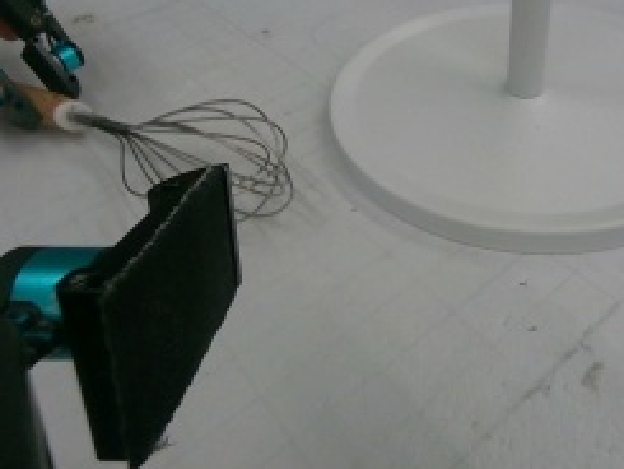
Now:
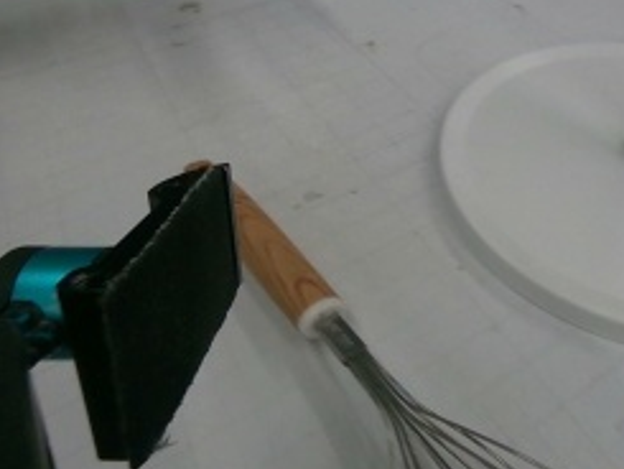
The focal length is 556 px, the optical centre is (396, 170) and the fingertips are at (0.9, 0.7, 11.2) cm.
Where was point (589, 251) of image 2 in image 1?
[474, 176]
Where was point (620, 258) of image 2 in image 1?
[502, 178]
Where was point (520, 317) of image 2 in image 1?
[412, 243]
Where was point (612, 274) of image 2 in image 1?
[496, 192]
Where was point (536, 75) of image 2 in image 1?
[421, 37]
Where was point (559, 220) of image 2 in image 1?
[444, 154]
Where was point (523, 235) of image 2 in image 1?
[410, 171]
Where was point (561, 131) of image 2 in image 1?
[445, 81]
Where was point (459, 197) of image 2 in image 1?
[349, 149]
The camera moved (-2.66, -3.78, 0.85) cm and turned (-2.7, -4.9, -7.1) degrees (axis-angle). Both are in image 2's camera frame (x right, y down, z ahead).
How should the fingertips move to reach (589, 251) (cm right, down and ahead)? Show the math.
Same point in image 1: (474, 176)
Lens distortion: small
Without the rotation = (474, 176) rotated by (2.7, 4.9, 7.1) degrees = (523, 162)
Shift in y = 162 - 251 = -89 px
Pixels from centre = 162 - 170 = -8 px
Depth = (focal length × move down - pixels from centre × move ahead) / shift = (556 × (-3.78) - (-8) × 0.85) / (-89) = (-2101.68 - (-6.8)) / (-89) = -2094.88 / (-89) = 23.5 cm
Right of the camera = (x - centre x) × depth / focal length = (589 - 396) × 23.5 / 556 = 8.2 cm
Down from the camera = (y - centre y) × depth / focal length = (251 - 170) × 23.5 / 556 = 3.4 cm
From the fingertips = (right, down, depth) - fingertips = (8.2, 3.4, 23.5) - (0.9, 0.7, 11.2) = (7.3, 2.7, 12.3) cm
Between the fingers? no
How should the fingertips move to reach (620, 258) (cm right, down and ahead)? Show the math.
Same point in image 1: (502, 178)
Lens distortion: small
Without the rotation = (502, 178) rotated by (2.7, 4.9, 7.1) degrees = (552, 168)
Shift in y = 168 - 258 = -90 px
Pixels from centre = 168 - 170 = -2 px
Depth = (focal length × move down - pixels from centre × move ahead) / shift = (556 × (-3.78) - (-2) × 0.85) / (-90) = (-2101.68 - (-1.7)) / (-90) = -2099.98 / (-90) = 23.3 cm
Right of the camera = (x - centre x) × depth / focal length = (620 - 396) × 23.3 / 556 = 9.4 cm
Down from the camera = (y - centre y) × depth / focal length = (258 - 170) × 23.3 / 556 = 3.7 cm
From the fingertips = (right, down, depth) - fingertips = (9.4, 3.7, 23.3) - (0.9, 0.7, 11.2) = (8.5, 3.0, 12.1) cm
Between the fingers? no
